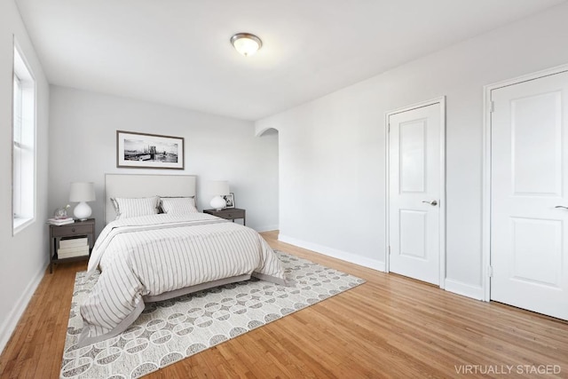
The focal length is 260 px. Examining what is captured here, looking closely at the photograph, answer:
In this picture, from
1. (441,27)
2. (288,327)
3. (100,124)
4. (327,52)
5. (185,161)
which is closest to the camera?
(288,327)

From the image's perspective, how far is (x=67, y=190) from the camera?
396 cm

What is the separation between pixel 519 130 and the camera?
2.35 m

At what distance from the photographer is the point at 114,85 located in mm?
3844

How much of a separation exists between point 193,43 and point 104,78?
1780 millimetres

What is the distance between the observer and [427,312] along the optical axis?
2.31 m

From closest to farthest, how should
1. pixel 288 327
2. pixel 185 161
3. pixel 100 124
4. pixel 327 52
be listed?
pixel 288 327
pixel 327 52
pixel 100 124
pixel 185 161

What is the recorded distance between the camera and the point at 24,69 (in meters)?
2.55

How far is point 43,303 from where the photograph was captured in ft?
7.99

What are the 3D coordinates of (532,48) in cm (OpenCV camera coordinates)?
(217, -123, 228)

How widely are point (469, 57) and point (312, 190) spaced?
2.70 meters

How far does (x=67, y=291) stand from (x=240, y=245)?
6.11 feet

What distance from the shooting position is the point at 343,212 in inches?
157

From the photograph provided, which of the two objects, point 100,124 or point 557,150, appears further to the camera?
point 100,124

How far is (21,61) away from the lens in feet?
7.95

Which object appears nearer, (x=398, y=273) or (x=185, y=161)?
(x=398, y=273)

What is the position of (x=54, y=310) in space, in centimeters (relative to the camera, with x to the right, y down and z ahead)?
(-204, 107, 232)

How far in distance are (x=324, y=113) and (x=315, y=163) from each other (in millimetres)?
834

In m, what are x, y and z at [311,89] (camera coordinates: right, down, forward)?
(0.41, -1.51, 3.96)

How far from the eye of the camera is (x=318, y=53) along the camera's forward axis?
2904 millimetres

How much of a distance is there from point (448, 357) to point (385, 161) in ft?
7.33

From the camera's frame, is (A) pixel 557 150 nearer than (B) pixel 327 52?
Yes

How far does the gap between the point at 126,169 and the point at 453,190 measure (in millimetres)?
4791
